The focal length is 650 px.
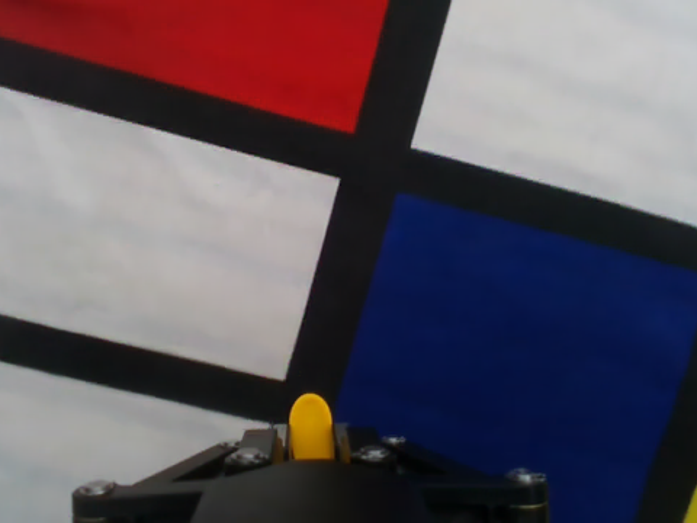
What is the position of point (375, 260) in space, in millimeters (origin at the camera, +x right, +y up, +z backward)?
(12, 0, -300)

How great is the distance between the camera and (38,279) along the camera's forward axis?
0.936 feet

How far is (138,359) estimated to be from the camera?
0.29 metres

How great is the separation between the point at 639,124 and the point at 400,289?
13.3 cm

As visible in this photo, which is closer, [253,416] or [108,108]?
[108,108]

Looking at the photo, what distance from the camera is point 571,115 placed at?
0.30 metres

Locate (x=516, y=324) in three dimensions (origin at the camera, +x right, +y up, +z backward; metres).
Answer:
(0.078, -0.029, -0.311)

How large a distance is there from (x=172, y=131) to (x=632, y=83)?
8.20 inches

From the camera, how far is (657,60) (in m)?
0.30

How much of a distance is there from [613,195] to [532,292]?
0.06 m

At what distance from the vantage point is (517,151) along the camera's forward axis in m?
0.30

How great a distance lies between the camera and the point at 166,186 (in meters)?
0.29

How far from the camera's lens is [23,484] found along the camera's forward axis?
0.965 feet

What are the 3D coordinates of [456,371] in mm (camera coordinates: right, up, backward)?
(51, -51, -310)

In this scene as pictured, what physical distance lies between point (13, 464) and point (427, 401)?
0.19m

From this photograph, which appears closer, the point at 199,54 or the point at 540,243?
the point at 199,54

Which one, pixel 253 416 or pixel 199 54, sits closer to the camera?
pixel 199 54

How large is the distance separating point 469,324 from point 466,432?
0.05 m

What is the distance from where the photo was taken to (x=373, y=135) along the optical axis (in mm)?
294

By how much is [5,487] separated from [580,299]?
0.28 meters

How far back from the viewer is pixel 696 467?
1.077 feet
